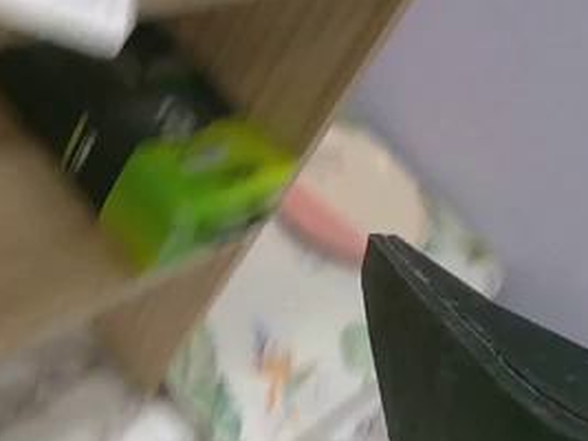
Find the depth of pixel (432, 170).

Pixel (432, 170) sits about 101.5 centimeters away.

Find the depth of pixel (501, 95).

Pixel (501, 95) sits about 93.3 centimeters away.

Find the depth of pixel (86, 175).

Pixel (86, 175) sits about 47.2 centimeters away.

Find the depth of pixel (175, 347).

Pixel (175, 347) sits about 63.6 centimeters away.

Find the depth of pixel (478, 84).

Pixel (478, 84) sits about 94.5 centimeters away.

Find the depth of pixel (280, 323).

Pixel (280, 323) sits about 79.0 centimeters away.

